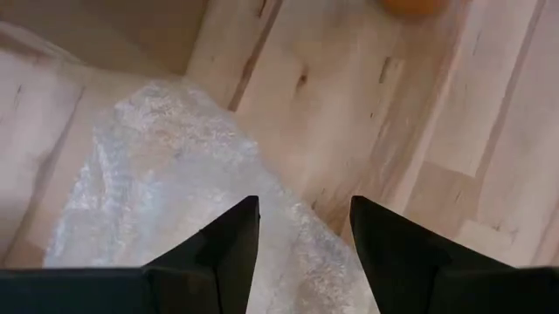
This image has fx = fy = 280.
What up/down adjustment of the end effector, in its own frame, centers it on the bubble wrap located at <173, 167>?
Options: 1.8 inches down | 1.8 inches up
1.8 inches down
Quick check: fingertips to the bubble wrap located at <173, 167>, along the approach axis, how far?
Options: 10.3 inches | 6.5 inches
6.5 inches
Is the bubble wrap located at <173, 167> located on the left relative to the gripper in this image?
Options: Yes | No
Yes
